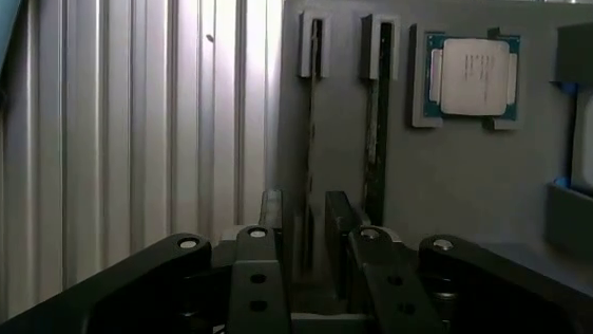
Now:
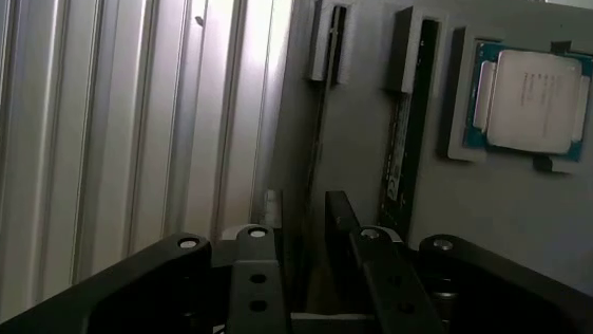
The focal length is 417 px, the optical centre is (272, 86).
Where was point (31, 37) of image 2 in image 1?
[80, 64]
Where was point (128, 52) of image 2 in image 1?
[157, 68]
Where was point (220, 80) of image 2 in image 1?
[230, 87]
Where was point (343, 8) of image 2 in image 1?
[319, 21]
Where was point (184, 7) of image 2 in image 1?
[197, 29]
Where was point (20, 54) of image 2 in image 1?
[73, 78]
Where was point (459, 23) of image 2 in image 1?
[412, 21]
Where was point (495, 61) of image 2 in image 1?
[442, 48]
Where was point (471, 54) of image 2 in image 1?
[422, 44]
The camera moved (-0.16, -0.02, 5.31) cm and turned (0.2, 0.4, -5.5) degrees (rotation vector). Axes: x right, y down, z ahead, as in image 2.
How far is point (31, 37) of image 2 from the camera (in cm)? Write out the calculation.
In image 1: (80, 64)
Lens distortion: small
Corrected for the turn = (80, 64) rotated by (-0.2, -0.4, 5.5) degrees = (79, 47)
Parallax in x = 79 − 31 = 48 px
Pixels from centre = 79 − 272 = -193 px
Depth = (focal length × move right − pixels from centre × move ahead) / parallax = (417 × (-0.16) − (-193) × 5.31) / 48 = (-66.72 − (-1024.83)) / 48 = 958.11 / 48 = 20.0 cm
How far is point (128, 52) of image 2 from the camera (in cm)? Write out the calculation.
In image 1: (157, 68)
Lens distortion: small
Corrected for the turn = (157, 68) rotated by (-0.2, -0.4, 5.5) degrees = (156, 58)
Parallax in x = 156 − 128 = 28 px
Pixels from centre = 156 − 272 = -116 px
Depth = (focal length × move right − pixels from centre × move ahead) / parallax = (417 × (-0.16) − (-116) × 5.31) / 28 = (-66.72 − (-615.96)) / 28 = 549.24 / 28 = 19.6 cm
